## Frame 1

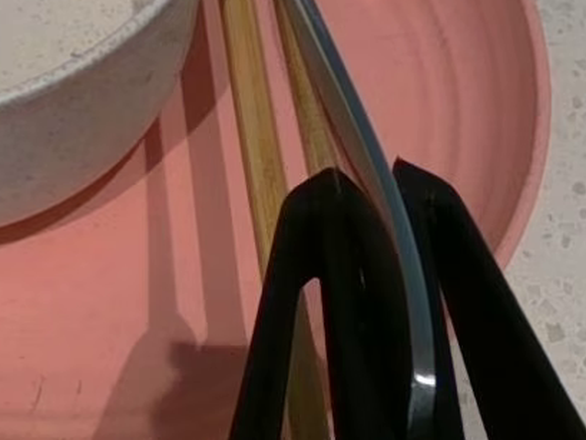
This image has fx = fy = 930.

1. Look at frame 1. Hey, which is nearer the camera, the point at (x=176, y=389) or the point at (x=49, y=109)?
The point at (x=49, y=109)
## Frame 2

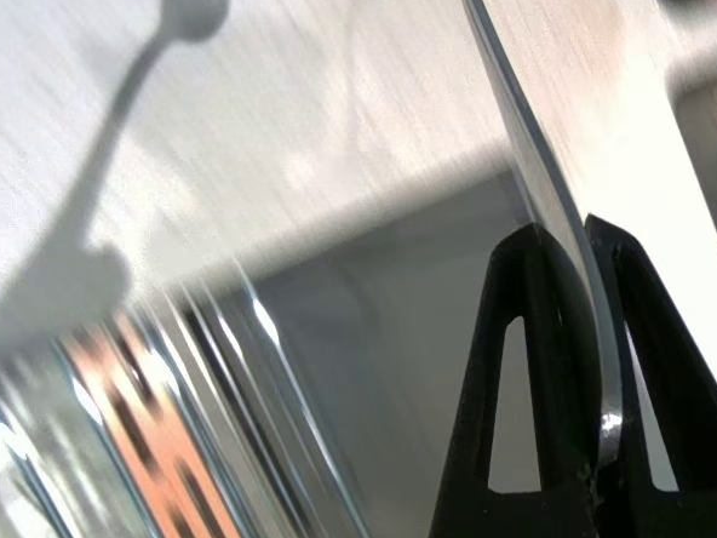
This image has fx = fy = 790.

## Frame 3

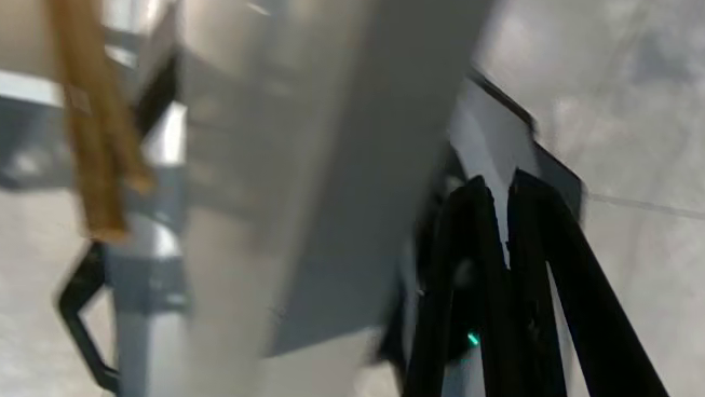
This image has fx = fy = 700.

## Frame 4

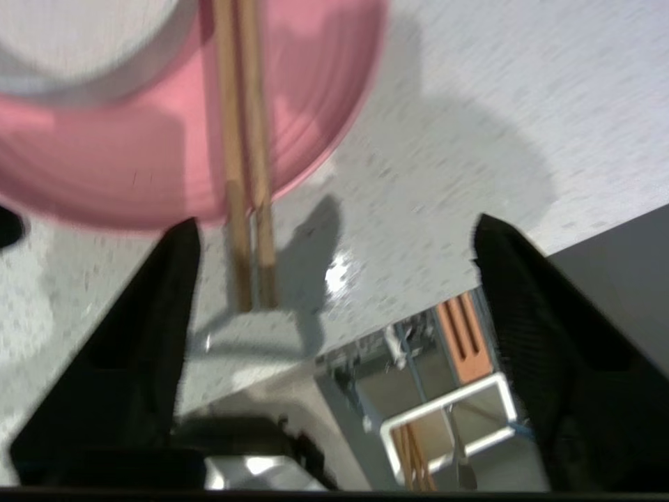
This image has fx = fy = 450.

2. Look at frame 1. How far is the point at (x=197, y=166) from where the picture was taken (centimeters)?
About 20.8 cm
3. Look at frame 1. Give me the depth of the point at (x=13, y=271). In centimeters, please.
About 19.1 cm
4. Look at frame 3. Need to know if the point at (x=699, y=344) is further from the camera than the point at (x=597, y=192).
Yes
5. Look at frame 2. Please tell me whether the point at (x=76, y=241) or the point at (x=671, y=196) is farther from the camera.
The point at (x=671, y=196)
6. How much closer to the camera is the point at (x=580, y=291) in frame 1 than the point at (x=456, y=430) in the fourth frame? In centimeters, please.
34.6 cm
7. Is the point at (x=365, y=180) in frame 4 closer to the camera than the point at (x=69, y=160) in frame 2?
Yes
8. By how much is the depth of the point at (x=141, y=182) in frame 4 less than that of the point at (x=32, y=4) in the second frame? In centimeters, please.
12.6 cm
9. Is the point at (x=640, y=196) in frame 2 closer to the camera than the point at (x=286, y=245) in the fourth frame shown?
No
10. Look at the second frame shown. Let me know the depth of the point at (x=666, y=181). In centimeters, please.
About 47.5 cm
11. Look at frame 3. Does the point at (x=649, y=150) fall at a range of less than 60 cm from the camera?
No
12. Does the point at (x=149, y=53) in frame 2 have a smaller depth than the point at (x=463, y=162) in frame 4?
No
